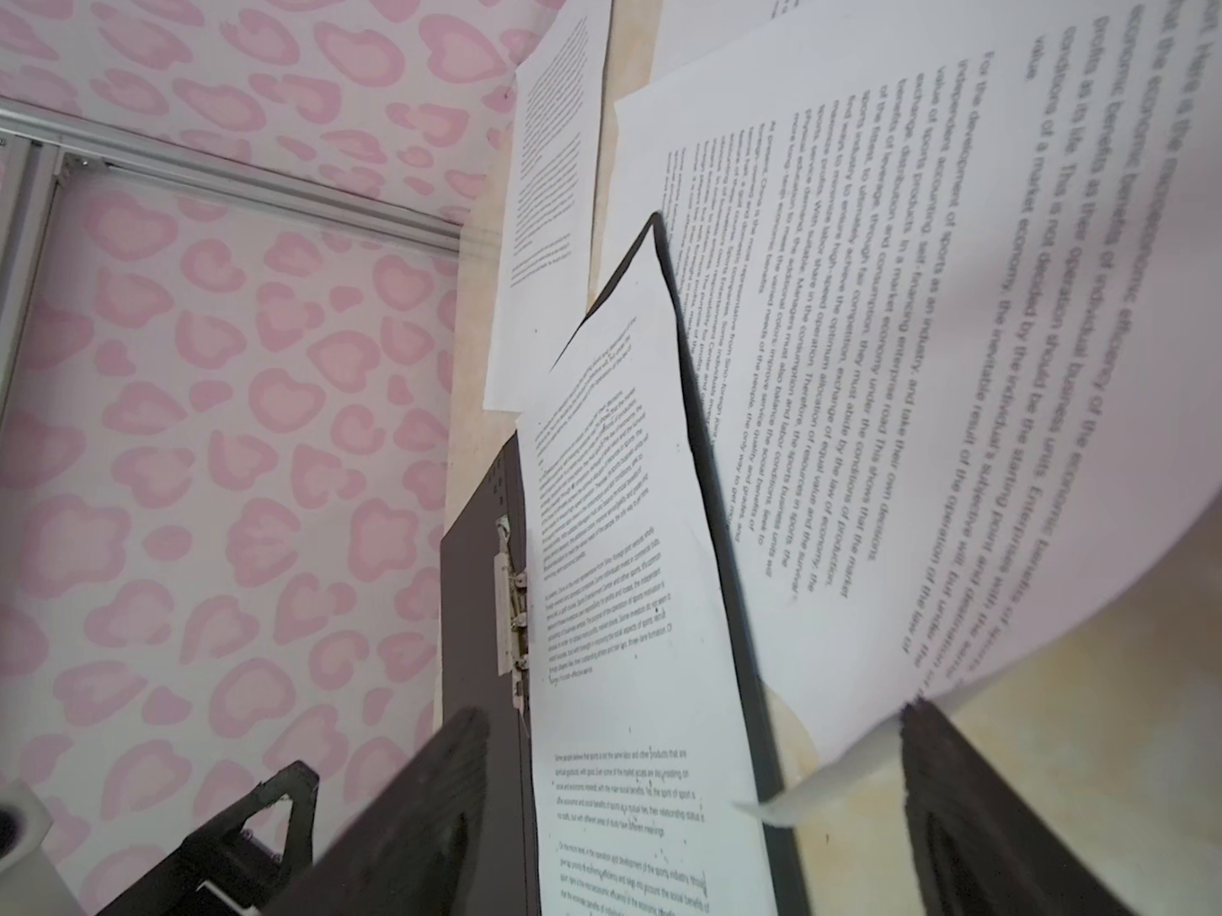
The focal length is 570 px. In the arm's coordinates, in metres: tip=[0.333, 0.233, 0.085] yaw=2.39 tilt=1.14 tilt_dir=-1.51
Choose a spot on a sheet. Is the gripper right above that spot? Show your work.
Sheet: pixel (540, 303)
Going straight down, the gripper lands at: (954, 676)
Gap right in the image ≈ -0.306 m
Gap up in the image ≈ 0.191 m
Image right, in the arm's axes = (cos(yaw), sin(yaw)) = (cos(2.39), sin(2.39)) = (-0.731, 0.683)
Image up, in the arm's axes = (-sin(yaw), cos(yaw)) = (-0.683, -0.731)
Move = gap right × image right + gap up × image up = -0.306 × (-0.731, 0.683) + 0.191 × (-0.683, -0.731) = (0.093, -0.349) m
Goal = tip + move = (0.333, 0.233) + (0.093, -0.349) = (0.426, -0.116) m
Distance to move = √(0.093² + (-0.349)²) = 0.361 m
Lined up (within 0.02 m)? 0.361 ≥ 0.02, so no
